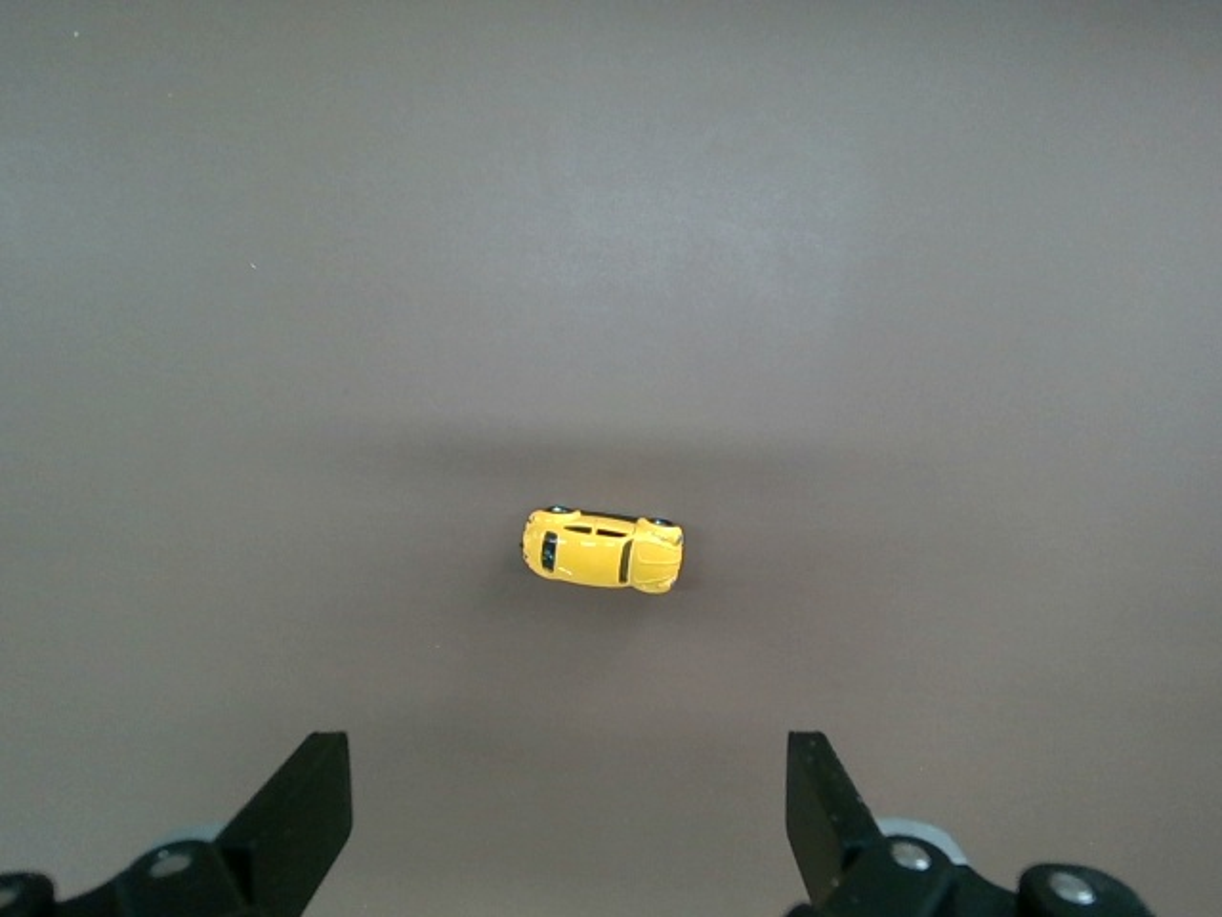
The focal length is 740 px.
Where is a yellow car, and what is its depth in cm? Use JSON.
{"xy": [569, 545], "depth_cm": 47.0}
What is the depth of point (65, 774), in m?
0.551
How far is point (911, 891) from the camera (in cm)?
9.6
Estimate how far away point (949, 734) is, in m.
0.524
